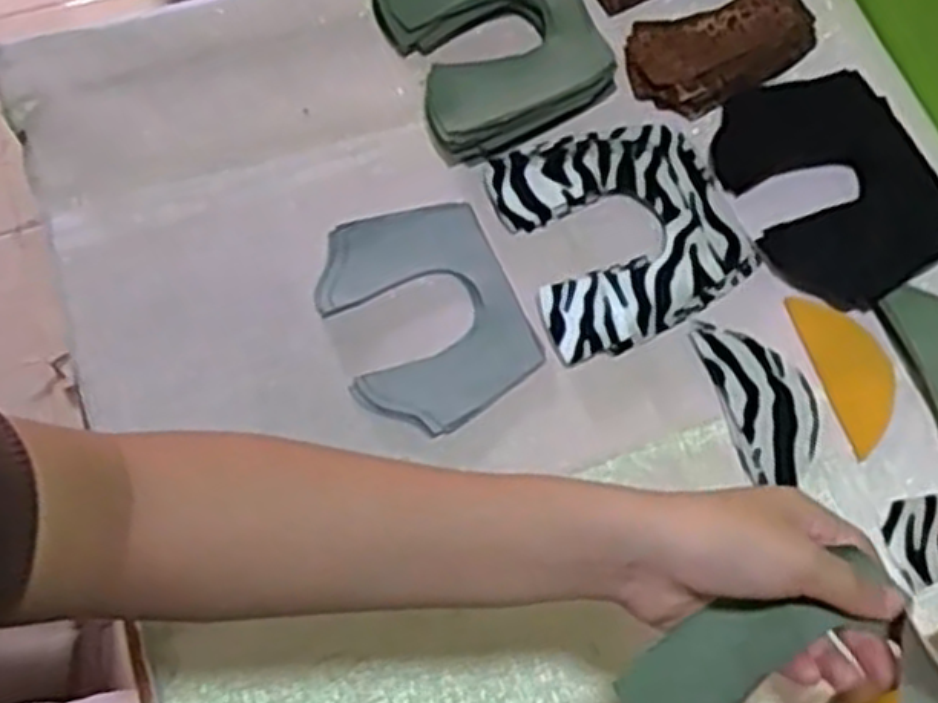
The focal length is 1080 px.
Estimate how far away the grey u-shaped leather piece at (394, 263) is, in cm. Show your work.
Endpoints: (352, 221), (457, 428)
Physical size ≈ 14.8 cm
Size in pixels = √((457 - 352)² + (428 - 221)²) = 232 px
Distance from the camera = focal length · physical size / size in pixels = 1080 · 14.8 / 232 = 68.9 cm
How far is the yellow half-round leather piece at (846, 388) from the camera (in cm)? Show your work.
Endpoints: (791, 295), (866, 458)
Physical size ≈ 11.4 cm
Size in pixels = √((866 - 791)² + (458 - 295)²) = 179 px
Distance from the camera = focal length · physical size / size in pixels = 1080 · 11.4 / 179 = 68.8 cm
